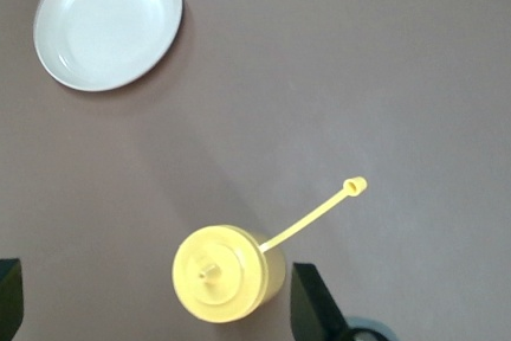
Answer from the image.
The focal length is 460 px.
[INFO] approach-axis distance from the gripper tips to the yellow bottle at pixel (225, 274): 5 in
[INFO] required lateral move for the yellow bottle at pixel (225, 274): right
